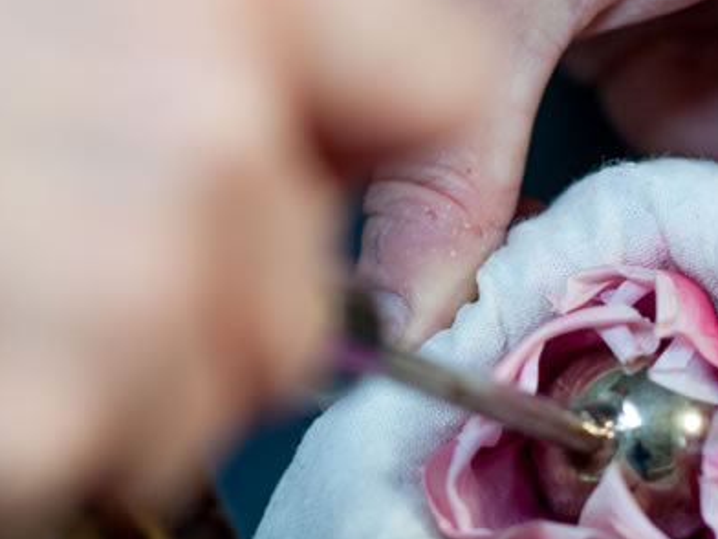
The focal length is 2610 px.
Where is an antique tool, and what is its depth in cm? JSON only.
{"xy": [559, 420], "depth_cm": 34.9}
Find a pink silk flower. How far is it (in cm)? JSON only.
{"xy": [682, 362], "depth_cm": 37.3}
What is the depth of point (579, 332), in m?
0.378
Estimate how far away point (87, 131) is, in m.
0.245
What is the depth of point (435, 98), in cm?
25.9
